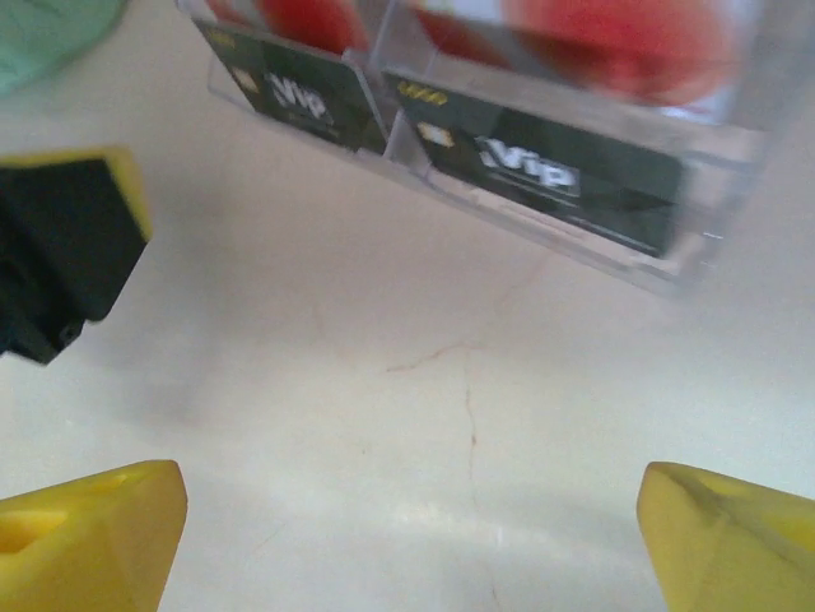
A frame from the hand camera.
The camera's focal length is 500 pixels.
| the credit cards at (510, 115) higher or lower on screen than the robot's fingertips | higher |
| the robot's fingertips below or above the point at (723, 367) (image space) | below |
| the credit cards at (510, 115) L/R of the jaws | right |
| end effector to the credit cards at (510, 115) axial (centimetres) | 6.4 |
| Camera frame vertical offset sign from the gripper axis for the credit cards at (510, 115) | up |
